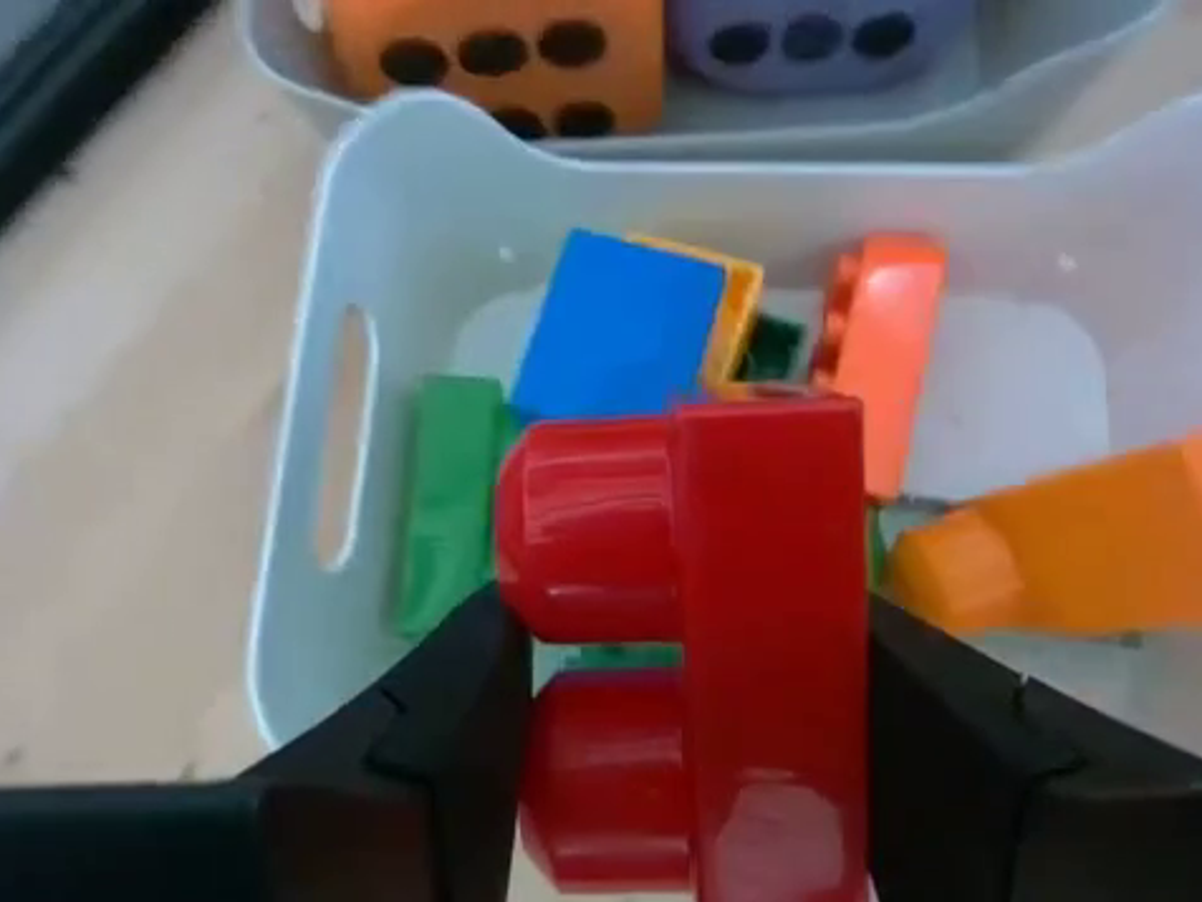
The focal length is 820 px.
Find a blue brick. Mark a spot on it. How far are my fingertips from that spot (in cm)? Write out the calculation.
Where the fingertips would meet: at (663, 605), depth ≈ 11.0 cm
Blue brick: at (635, 294), depth ≈ 17.9 cm
Forward = object depth - fingertip depth = 17.9 - 11.0 = 6.9 cm
Right of the fingertips ≈ 0.0 cm
Down from the fingertips ≈ -5.6 cm
Distance = sqrt(forward^2 + right^2 + down^2) = sqrt(6.9^2 + 0.0^2 + (-5.6)^2) = 8.9 cm
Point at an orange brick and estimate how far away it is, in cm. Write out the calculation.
Location: (1183, 534)
Edges: (1096, 465), (1144, 630)
Apparent size = sqrt((1144 - 1096)^2 + (630 - 465)^2) = 172 px
Actual size ≈ 3.1 cm
Depth = focal length * actual size / apparent size = 820 * 3.1 / 172 = 14.8 cm
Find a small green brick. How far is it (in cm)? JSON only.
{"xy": [460, 413], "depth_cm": 19.7}
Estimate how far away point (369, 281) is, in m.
0.178
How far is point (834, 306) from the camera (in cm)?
19.9
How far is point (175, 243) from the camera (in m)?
0.256
